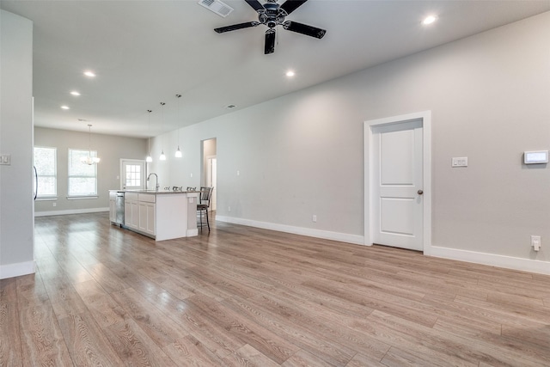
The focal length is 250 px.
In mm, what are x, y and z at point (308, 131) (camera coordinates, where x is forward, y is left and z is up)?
(5047, -668, 1041)

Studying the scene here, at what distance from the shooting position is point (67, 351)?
158 cm

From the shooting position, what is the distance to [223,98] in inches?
222

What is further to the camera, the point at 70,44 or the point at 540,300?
the point at 70,44

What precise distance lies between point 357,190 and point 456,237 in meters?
1.53

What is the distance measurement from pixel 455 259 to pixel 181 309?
346 cm

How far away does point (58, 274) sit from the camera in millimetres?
2922

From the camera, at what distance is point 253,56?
3793 mm

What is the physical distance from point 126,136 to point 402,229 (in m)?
10.5

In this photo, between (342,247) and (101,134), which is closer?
(342,247)

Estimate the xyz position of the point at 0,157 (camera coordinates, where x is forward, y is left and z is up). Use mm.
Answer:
(2758, 3029, 284)

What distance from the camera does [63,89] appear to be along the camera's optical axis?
5.14 m

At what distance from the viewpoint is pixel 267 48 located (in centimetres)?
304

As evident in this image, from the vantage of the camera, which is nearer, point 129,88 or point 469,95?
point 469,95

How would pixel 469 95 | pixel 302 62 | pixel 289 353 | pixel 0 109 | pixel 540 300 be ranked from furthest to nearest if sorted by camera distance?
pixel 302 62
pixel 469 95
pixel 0 109
pixel 540 300
pixel 289 353

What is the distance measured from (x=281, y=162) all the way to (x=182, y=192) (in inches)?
85.0

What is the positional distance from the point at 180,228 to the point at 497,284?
4.75 m

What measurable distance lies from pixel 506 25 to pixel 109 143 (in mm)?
11483

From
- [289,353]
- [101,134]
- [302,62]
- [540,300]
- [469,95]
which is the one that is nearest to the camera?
[289,353]

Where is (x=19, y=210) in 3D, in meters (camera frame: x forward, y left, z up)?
(2.87, 2.93, -0.31)

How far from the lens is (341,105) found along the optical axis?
4520 mm

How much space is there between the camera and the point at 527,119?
116 inches

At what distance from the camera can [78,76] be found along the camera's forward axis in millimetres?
4539
